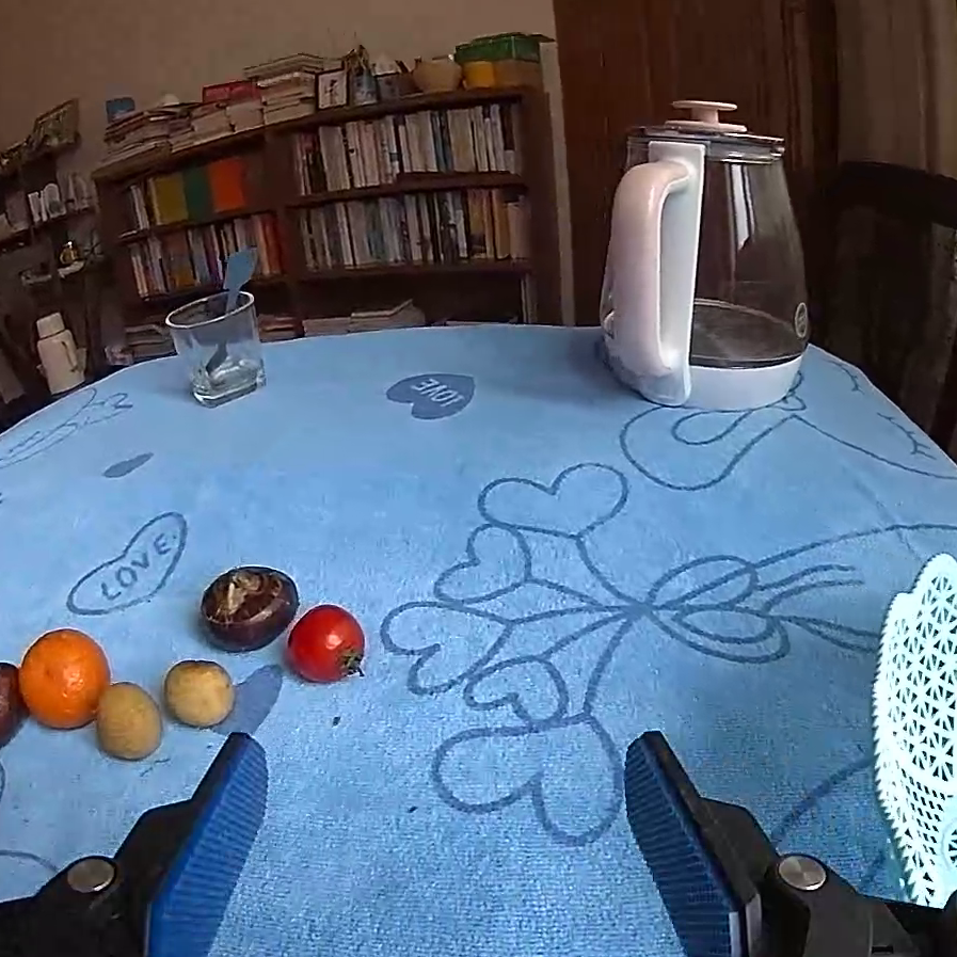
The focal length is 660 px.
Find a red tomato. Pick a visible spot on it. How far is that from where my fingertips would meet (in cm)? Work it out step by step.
Where the fingertips would meet: pixel (445, 757), depth: about 12.9 cm
Red tomato: pixel (325, 646), depth: about 23.5 cm
Ahead = object depth - fingertip depth = 23.5 - 12.9 = 10.6 cm
Right of the fingertips: about -4.3 cm
Down from the fingertips: about -1.1 cm
Distance = sqrt(ahead^2 + right^2 + down^2) = sqrt(10.6^2 + (-4.3)^2 + (-1.1)^2) = 11.5 cm
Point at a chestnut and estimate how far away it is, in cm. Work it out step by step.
Position in the image: (248, 607)
Edge pixels: (249, 567), (249, 650)
Apparent size = 650 - 567 = 83 px
True size: about 3.5 cm
Distance = focal length * true size / apparent size = 660 * 3.5 / 83 = 27.8 cm
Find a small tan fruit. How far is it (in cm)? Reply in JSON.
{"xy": [129, 723], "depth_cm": 21.2}
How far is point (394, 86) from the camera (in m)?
1.509
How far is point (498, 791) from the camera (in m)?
0.199
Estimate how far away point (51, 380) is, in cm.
175.2
